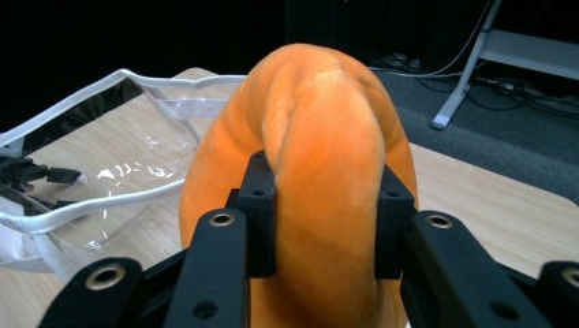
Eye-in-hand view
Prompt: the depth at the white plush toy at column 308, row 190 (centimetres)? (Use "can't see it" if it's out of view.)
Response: can't see it

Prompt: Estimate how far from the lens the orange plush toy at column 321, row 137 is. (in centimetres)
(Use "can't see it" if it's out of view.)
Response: 7.3

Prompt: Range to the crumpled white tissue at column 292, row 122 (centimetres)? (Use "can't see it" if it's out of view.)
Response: can't see it

